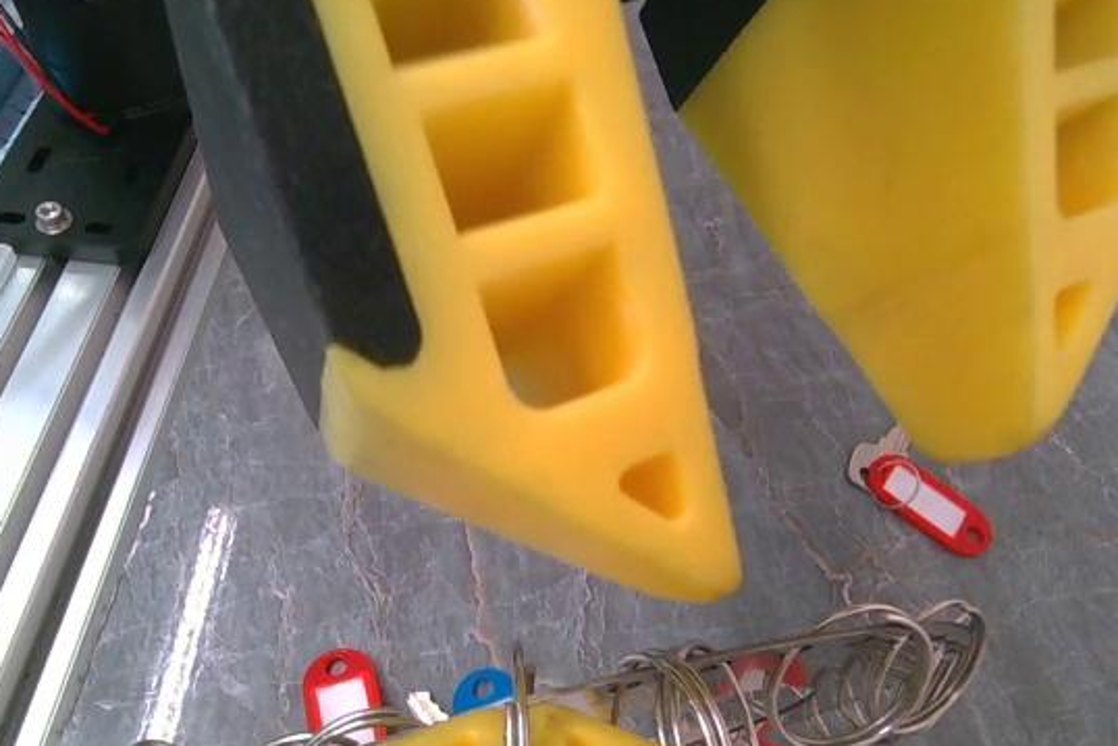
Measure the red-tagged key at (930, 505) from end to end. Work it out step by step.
Real span: about 4.9 cm
Edges: (871, 465), (989, 545)
Span in the image = sqrt((989 - 871)^2 + (545 - 465)^2) = 143 px
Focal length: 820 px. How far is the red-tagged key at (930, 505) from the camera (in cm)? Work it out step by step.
Depth = focal length * real span / span in the image = 820 * 4.9 / 143 = 28.1 cm
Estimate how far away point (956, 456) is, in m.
0.087
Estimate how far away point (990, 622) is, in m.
0.276
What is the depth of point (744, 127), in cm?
10.1
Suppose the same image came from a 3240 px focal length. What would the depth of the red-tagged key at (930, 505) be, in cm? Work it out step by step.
Depth = focal length * real span / span in the image = 3240 * 4.9 / 143 = 111.0 cm
